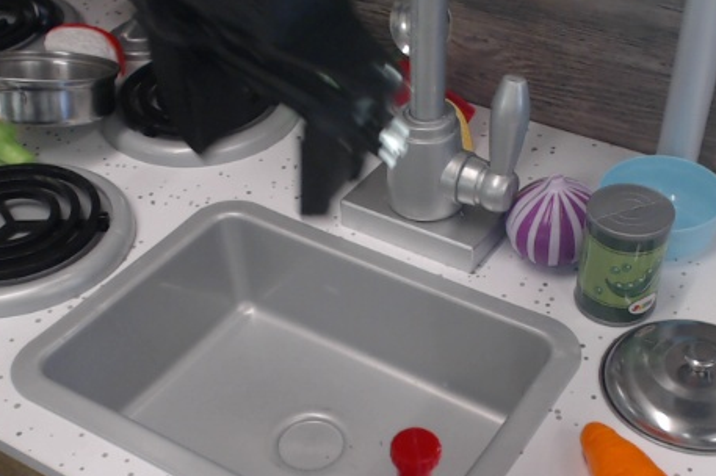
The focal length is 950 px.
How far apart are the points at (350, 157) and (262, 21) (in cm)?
5.1
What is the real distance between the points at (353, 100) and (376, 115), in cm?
0.9
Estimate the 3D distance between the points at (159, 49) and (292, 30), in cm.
5.4
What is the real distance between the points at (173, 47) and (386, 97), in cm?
7.7
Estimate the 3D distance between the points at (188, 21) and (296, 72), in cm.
3.9
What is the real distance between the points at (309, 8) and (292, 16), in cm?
0.9
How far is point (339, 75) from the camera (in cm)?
28.3
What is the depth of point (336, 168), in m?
0.305
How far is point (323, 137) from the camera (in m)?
0.295
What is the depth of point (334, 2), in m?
0.296
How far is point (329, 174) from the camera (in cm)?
30.7
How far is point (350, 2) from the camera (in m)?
0.301
